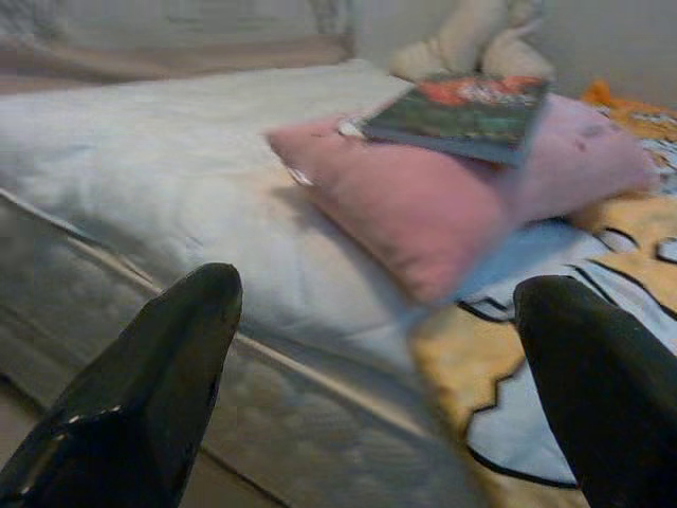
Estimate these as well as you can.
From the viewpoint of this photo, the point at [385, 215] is 355mm away.
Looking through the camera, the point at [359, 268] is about 404mm away.
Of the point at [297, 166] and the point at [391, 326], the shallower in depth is the point at [391, 326].
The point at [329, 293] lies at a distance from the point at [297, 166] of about 141mm.
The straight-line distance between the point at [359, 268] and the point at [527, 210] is 161mm.
